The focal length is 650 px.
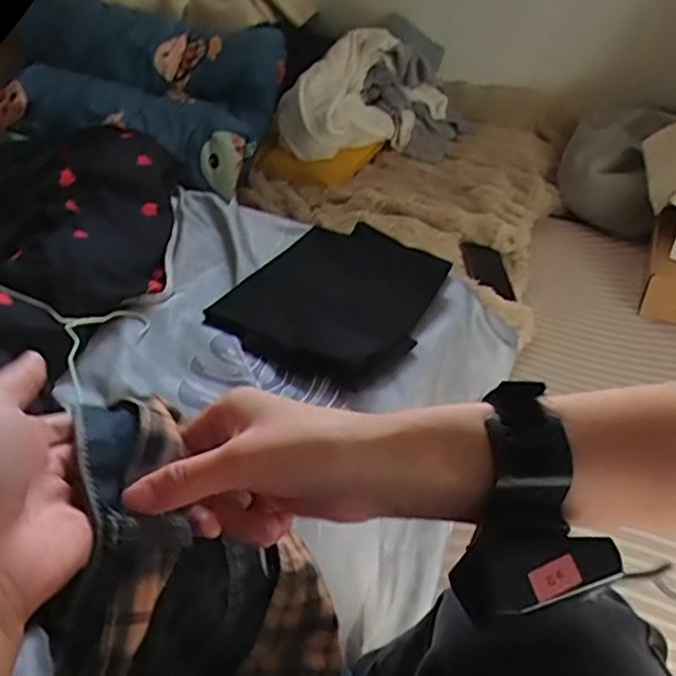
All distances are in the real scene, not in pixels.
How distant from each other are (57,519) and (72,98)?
1271 mm

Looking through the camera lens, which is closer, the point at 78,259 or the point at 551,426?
the point at 551,426

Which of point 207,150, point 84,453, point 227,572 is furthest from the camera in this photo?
point 207,150

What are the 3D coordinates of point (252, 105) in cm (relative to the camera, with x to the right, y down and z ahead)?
(-18.9, -51.4, 143.8)

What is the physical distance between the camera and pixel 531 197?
1344 millimetres

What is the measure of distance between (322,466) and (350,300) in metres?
0.587

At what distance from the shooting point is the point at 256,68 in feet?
4.566

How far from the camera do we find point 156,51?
139.0 centimetres

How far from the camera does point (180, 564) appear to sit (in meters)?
0.286

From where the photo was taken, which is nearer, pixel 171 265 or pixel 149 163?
pixel 171 265

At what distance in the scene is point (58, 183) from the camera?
1.027 metres

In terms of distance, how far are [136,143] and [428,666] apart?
1032mm

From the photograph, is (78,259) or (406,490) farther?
(78,259)

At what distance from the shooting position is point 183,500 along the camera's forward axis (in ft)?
0.900

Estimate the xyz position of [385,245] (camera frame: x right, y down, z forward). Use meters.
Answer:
(0.070, -0.135, 0.950)

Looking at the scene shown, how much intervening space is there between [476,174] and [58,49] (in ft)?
3.251

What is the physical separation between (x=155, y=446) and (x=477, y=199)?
1.139 meters

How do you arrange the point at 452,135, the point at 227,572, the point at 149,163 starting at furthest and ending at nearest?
the point at 452,135, the point at 149,163, the point at 227,572

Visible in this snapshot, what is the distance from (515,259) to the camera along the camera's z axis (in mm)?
1211

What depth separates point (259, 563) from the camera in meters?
0.332

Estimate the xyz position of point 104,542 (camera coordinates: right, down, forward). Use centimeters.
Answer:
(-9.4, 8.2, 26.1)

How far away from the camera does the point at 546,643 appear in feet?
1.132

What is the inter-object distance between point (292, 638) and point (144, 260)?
682 mm
